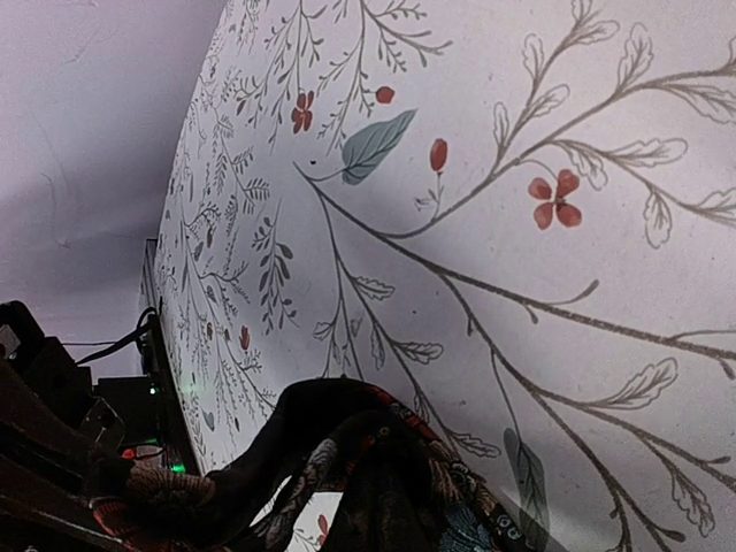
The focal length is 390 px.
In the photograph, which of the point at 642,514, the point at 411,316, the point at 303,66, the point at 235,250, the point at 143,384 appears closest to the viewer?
the point at 642,514

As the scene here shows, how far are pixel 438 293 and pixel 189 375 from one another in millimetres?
239

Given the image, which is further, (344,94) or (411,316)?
(344,94)

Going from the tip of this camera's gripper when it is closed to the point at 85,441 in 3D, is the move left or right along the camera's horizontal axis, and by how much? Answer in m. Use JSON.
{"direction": "left", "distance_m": 0.061}

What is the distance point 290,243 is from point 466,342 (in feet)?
0.277

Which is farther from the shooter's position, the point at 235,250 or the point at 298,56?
the point at 235,250

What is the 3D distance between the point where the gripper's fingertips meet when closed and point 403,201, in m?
0.071

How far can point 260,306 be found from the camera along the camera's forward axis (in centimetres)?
16.4

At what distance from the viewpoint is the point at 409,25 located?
10.0cm

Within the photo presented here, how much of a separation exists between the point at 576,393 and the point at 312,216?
0.100 metres

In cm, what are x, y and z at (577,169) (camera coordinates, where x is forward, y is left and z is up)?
(6.4, -3.9, 1.9)

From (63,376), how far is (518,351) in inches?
6.22

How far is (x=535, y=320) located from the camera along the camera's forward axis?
71 mm

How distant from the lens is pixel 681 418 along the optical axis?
4.7cm

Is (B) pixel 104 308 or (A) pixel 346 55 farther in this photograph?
(B) pixel 104 308

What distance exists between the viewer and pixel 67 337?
1.503 ft

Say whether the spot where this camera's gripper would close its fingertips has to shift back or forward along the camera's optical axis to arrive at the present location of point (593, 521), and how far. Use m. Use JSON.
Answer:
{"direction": "back", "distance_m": 0.037}

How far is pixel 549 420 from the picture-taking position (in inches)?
2.63

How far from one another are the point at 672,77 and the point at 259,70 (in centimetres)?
19.1

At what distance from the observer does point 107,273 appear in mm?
439

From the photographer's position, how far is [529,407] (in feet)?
0.231

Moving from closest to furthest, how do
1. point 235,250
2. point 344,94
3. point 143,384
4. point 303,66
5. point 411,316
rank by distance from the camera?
1. point 411,316
2. point 344,94
3. point 303,66
4. point 235,250
5. point 143,384

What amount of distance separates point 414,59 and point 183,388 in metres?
0.285

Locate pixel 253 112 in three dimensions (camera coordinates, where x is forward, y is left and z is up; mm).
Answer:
(185, 60, 83)

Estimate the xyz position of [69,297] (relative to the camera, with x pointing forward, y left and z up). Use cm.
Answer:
(42.6, 40.9, -3.2)

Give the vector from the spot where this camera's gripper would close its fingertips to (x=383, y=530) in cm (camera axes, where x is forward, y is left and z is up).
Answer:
(-3.0, -0.1, 0.4)

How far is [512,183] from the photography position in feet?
0.249
